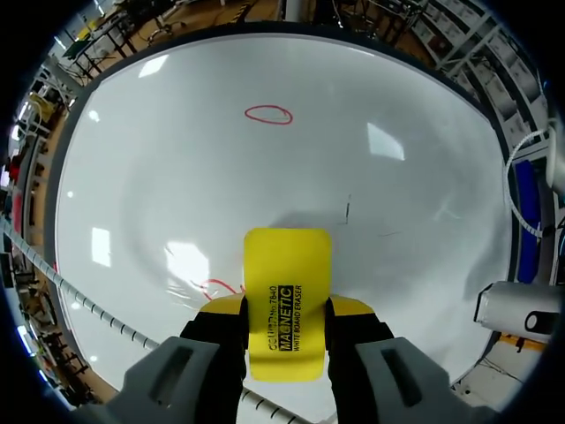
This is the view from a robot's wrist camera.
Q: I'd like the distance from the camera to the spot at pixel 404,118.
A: 15.7 centimeters.
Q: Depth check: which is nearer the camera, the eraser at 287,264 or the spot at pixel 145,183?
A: The eraser at 287,264.
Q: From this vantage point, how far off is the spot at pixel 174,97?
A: 14.6 centimeters.
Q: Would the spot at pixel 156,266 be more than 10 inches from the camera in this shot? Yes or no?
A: No.
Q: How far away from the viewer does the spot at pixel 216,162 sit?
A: 14.2 centimeters.
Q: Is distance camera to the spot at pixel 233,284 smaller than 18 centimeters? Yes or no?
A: Yes.
